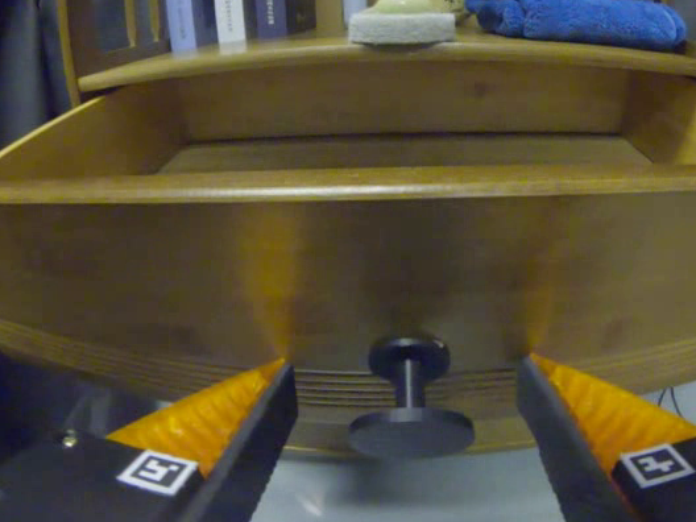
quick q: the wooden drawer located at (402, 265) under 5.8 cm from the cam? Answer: no
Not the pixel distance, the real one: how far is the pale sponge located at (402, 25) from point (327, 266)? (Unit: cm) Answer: As the crow flies, the pale sponge located at (402, 25) to point (327, 266) is 20 cm.
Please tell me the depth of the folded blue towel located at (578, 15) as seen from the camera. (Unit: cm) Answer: The folded blue towel located at (578, 15) has a depth from the camera of 24 cm.
